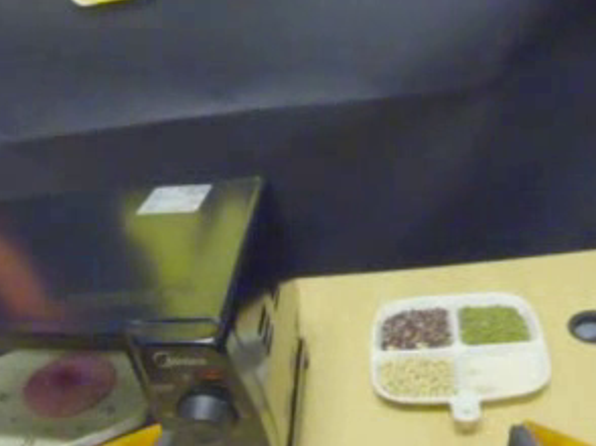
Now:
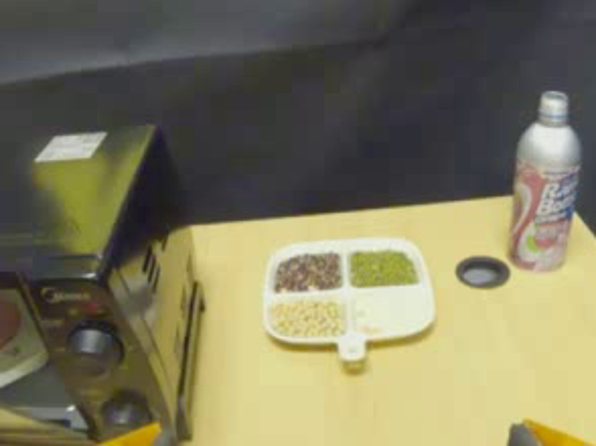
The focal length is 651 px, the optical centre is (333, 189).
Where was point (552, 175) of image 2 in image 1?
out of view
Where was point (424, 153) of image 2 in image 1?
[533, 202]
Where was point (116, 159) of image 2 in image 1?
[221, 213]
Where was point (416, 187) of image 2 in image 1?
[526, 239]
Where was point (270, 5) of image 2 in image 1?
[374, 49]
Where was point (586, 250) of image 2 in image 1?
out of view
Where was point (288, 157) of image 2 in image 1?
[393, 206]
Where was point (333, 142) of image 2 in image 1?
[439, 191]
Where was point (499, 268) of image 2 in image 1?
out of view
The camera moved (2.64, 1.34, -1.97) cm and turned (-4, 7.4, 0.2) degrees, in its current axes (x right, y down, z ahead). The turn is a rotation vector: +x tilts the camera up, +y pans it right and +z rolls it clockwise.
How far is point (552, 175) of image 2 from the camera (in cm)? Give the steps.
Same point in image 1: out of view, so can't triangulate
Estimated depth ≈ 57.3 cm
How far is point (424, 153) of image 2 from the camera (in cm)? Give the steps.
Same point in image 1: (533, 202)
Lens distortion: too large to triangulate
Estimated depth ≈ 80.9 cm
